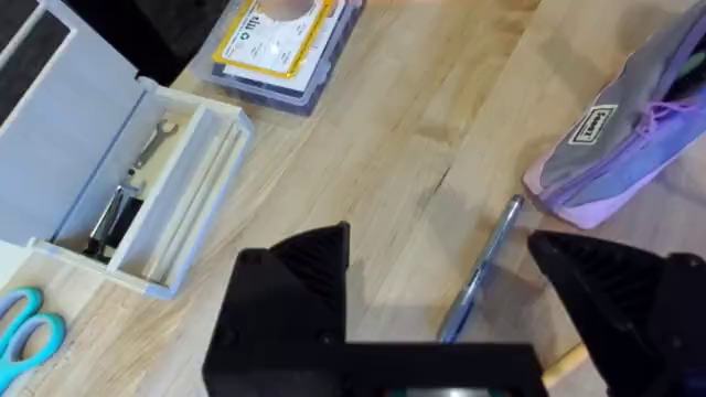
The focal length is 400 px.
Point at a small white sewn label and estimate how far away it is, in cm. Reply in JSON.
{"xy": [589, 130], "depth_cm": 31.0}
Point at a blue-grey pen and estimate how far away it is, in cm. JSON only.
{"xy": [455, 320], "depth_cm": 32.1}
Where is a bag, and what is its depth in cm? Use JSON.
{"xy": [643, 121], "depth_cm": 26.7}
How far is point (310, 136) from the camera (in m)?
0.40
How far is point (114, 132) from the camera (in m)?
0.38
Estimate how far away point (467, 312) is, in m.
0.32
